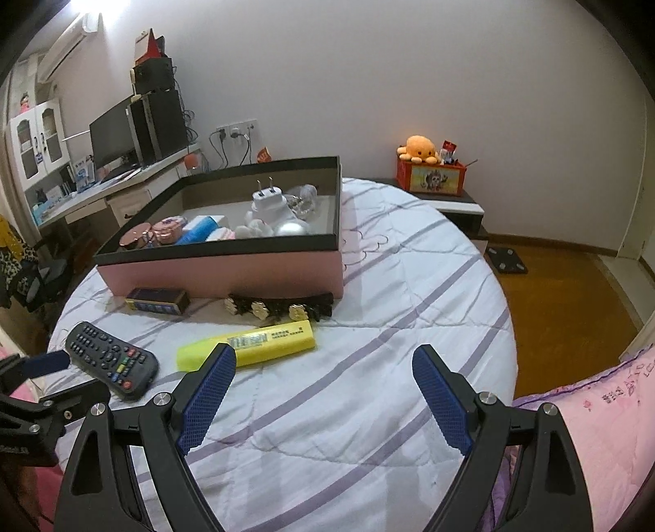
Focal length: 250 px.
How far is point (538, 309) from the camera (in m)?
0.947
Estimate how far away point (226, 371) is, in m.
0.100
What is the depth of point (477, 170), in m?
1.148
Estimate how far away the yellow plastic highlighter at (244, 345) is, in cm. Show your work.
True size ≈ 2.2 cm
Edges: (242, 333), (248, 366)
Size in the image = √((248 - 242)² + (366 - 333)²) = 34 px
Distance = focal length · true size / size in the image = 250 · 2.2 / 34 = 16.2 cm
